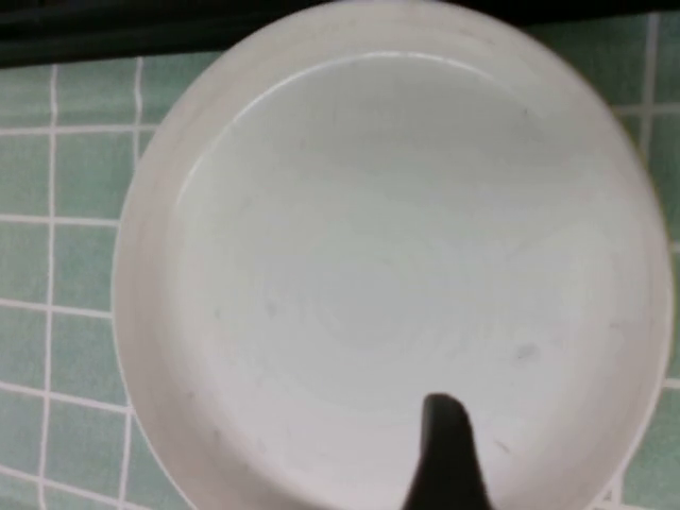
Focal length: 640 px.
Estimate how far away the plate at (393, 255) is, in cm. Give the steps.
True span: about 21.1 cm
Edge pixels: (115, 255), (668, 255)
Span in pixels = 668 - 115 = 553 px
Distance from the camera = focal length * true span / span in pixels = 640 * 21.1 / 553 = 24.4 cm
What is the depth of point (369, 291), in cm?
25.7
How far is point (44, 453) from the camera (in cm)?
33.7
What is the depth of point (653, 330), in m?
0.206
